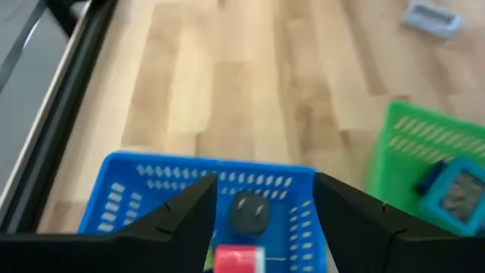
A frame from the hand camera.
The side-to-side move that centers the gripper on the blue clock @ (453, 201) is 150 mm right.
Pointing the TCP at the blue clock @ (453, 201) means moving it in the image down.
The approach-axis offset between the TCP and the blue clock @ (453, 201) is 63 mm.
